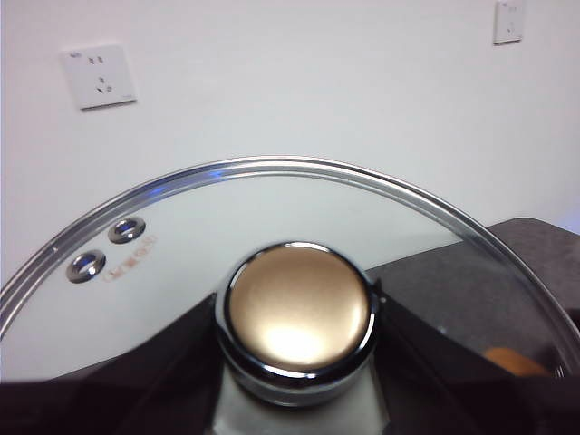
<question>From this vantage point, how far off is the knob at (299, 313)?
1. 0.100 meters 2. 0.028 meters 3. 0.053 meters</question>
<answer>1</answer>
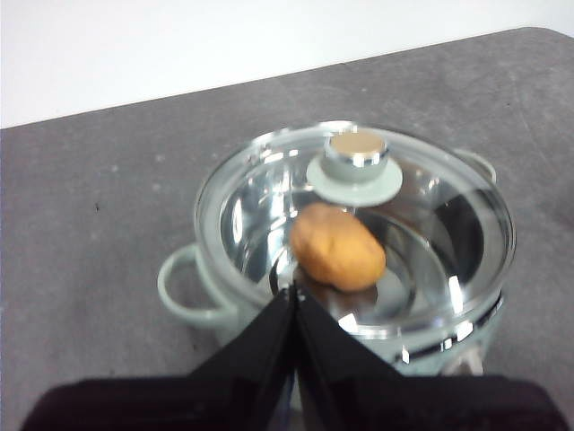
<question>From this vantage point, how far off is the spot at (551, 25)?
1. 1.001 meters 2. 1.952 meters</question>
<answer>1</answer>
